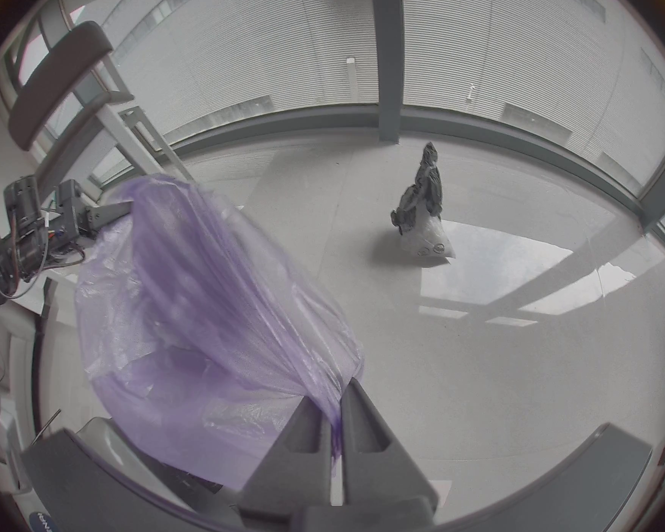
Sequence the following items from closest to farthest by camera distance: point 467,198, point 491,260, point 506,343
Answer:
point 506,343, point 491,260, point 467,198

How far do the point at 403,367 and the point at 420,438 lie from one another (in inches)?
5.16

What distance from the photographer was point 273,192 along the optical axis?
1.794 feet

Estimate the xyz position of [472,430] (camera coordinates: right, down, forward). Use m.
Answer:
(0.244, 0.281, 0.229)

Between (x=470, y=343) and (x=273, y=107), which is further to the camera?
(x=273, y=107)

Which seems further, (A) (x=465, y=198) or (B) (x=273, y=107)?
(B) (x=273, y=107)

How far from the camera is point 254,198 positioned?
0.553m

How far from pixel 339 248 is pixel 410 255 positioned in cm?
14.9

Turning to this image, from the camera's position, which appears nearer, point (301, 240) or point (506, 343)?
point (506, 343)

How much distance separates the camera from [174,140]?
0.851 metres

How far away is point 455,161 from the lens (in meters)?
0.488

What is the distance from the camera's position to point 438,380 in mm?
281

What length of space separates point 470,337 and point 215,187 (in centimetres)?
86.3

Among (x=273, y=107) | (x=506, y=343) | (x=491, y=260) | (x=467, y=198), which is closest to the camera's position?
(x=506, y=343)

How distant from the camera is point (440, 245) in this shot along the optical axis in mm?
337

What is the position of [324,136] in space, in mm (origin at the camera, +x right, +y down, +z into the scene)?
(-28, -468, 642)

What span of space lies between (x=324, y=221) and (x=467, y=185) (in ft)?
1.276

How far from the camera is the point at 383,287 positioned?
37.1 centimetres

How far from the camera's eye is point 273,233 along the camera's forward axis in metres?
0.476

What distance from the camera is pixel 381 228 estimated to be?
0.427 meters

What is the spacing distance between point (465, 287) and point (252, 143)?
2.960ft

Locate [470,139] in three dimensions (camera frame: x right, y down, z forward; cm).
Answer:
(46.4, -43.4, 51.8)

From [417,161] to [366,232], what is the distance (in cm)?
29.3
